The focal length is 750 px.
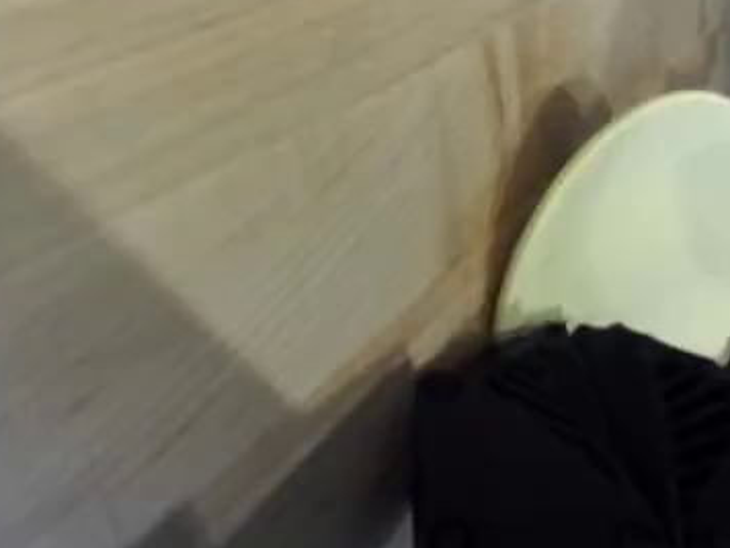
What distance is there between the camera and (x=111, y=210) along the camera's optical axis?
93 mm

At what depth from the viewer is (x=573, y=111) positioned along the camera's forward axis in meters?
0.214

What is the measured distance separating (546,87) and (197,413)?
131 mm

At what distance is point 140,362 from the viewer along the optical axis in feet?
0.330

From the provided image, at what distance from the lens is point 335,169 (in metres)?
0.128

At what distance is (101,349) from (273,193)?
3.6cm

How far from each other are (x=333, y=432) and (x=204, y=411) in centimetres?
3.6

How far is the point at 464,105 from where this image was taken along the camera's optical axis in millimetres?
161

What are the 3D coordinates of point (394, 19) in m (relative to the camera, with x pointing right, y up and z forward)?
(0.005, 0.046, 0.135)

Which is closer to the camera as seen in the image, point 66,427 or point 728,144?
point 66,427

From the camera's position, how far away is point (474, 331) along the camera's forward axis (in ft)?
0.619

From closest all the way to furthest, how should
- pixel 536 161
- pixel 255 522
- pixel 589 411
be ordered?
pixel 255 522 < pixel 589 411 < pixel 536 161

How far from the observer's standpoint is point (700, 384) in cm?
15.3

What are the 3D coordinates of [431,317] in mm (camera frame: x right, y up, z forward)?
(15, -10, 166)

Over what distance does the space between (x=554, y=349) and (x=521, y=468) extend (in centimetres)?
4.0

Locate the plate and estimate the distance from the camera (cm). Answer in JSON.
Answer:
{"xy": [661, 218], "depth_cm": 20.5}

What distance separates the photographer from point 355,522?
0.153 metres

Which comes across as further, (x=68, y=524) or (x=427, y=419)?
(x=427, y=419)
